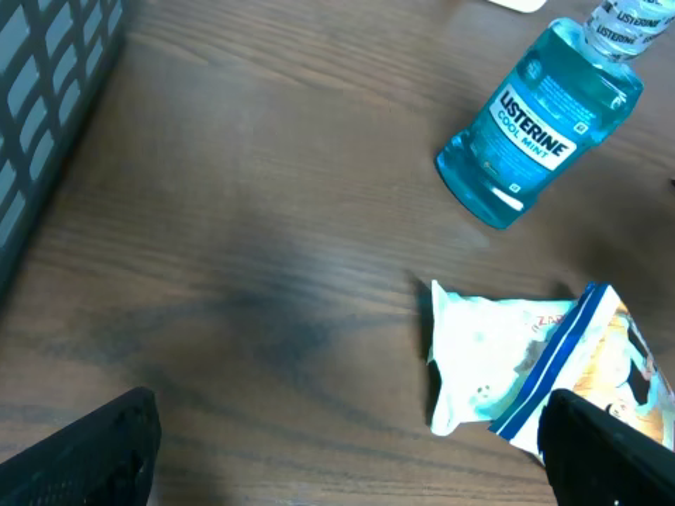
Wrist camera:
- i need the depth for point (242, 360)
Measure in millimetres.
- Approx. 251 mm.
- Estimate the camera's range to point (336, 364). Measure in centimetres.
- Approx. 26.4 cm.
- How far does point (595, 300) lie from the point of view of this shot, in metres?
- Approx. 0.266 m.
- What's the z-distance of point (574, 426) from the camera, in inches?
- Approx. 3.2 in.
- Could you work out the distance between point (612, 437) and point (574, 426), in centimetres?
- Approx. 1.0 cm.
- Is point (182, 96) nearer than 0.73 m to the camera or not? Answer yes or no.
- Yes.
